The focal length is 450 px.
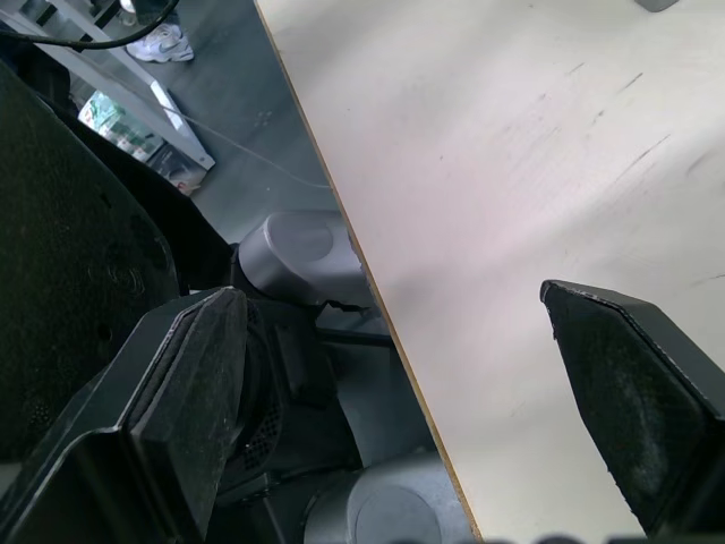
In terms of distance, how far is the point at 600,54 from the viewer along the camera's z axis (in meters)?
0.178

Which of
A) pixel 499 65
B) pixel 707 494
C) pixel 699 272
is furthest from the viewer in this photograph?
pixel 499 65

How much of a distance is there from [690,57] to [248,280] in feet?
1.115

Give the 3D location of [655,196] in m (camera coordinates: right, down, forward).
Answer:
(0.098, -0.024, 0.149)

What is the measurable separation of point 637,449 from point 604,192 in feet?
0.366

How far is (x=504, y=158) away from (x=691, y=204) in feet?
0.221

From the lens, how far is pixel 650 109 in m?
0.160

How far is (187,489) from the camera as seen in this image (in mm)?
65

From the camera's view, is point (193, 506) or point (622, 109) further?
point (622, 109)

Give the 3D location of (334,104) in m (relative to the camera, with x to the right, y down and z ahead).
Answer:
(-0.016, -0.091, 0.248)

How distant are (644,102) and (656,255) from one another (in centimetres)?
6.1

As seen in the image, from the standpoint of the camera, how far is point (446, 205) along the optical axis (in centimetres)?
19.0

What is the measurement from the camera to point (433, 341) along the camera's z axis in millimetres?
172

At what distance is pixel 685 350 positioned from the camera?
2.63 inches

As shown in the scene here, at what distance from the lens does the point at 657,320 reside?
74mm

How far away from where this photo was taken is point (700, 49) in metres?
0.159

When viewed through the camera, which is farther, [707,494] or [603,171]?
[603,171]

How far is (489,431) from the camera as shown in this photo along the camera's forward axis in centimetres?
15.0

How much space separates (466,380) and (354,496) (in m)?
0.188

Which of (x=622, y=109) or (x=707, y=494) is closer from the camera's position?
(x=707, y=494)

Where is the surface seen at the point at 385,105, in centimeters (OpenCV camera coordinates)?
(1.1, -8.3, 22.8)

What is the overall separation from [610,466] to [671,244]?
0.093 meters

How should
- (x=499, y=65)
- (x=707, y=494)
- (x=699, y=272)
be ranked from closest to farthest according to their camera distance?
(x=707, y=494)
(x=699, y=272)
(x=499, y=65)
